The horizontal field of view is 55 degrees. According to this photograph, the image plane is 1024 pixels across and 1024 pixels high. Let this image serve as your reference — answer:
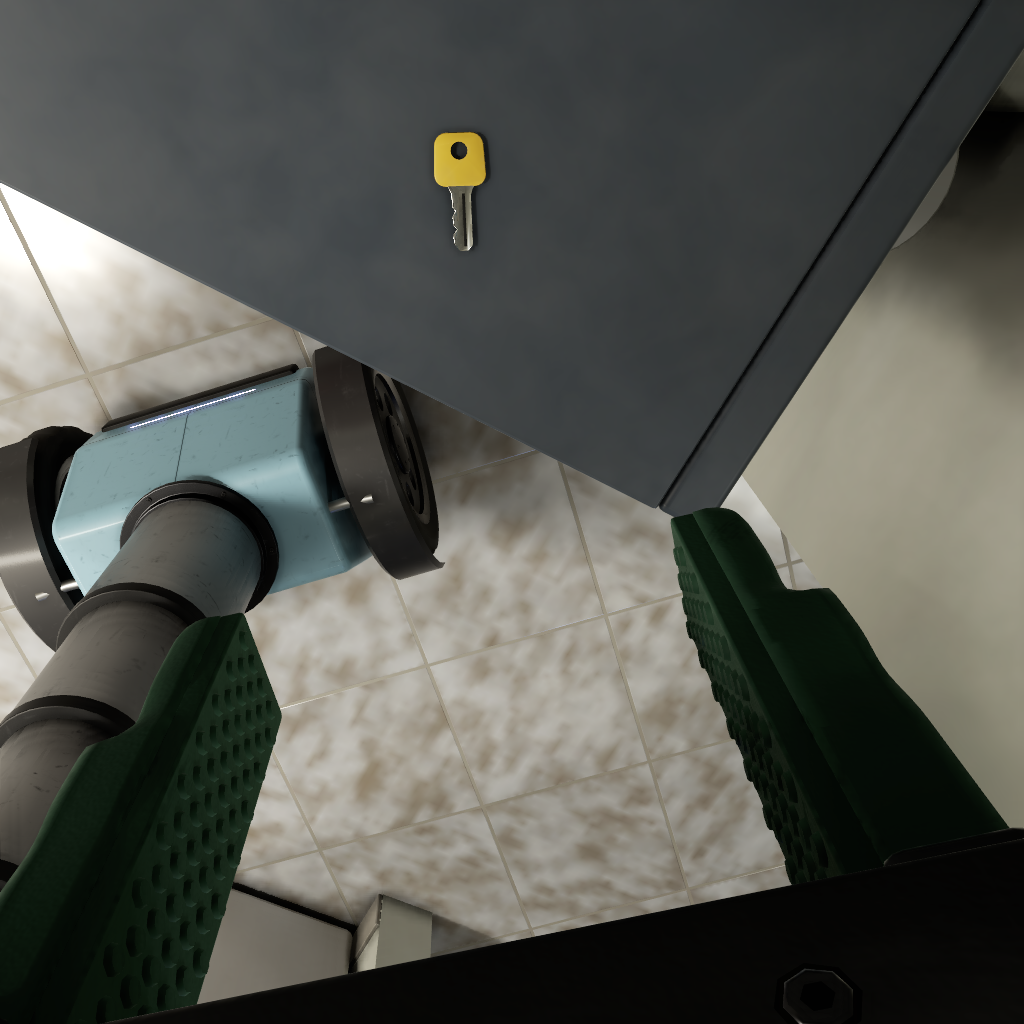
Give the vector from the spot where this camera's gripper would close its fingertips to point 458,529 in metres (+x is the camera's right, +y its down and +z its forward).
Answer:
(-0.084, 0.013, 1.500)

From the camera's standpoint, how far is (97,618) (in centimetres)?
95.2

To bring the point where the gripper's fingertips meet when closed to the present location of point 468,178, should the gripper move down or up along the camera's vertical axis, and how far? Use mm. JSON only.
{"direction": "up", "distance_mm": 165}

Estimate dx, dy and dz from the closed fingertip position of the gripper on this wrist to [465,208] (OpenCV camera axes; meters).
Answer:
(-0.014, -0.153, 0.288)

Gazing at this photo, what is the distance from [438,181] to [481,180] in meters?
0.019

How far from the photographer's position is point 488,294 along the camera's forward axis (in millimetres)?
457

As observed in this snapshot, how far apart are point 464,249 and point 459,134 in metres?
0.049

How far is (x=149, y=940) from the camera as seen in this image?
3.92 inches

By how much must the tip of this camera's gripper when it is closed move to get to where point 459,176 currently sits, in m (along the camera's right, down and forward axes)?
(-0.017, -0.165, 0.282)

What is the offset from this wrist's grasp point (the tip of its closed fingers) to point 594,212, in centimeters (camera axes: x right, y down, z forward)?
(4.4, -15.3, 29.3)

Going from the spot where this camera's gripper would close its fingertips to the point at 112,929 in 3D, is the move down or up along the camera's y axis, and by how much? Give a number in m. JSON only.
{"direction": "down", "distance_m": 0.023}

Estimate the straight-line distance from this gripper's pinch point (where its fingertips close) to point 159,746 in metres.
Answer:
0.050

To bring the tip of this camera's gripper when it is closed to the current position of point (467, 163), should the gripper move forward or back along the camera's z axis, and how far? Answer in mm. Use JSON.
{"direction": "forward", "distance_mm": 280}

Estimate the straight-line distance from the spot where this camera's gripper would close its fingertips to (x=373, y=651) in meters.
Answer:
1.620

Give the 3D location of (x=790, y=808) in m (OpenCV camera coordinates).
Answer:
(0.027, 0.028, 0.094)

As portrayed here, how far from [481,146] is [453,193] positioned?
0.023 meters

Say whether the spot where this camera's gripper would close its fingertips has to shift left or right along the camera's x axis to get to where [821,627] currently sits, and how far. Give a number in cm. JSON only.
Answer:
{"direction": "right", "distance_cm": 4.1}

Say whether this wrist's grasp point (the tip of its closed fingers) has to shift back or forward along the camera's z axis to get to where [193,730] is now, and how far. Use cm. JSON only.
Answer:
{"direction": "back", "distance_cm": 3.0}

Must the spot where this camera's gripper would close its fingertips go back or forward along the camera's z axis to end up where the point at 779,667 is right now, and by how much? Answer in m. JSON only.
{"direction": "back", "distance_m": 0.047}

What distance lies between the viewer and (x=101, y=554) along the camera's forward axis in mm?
1241
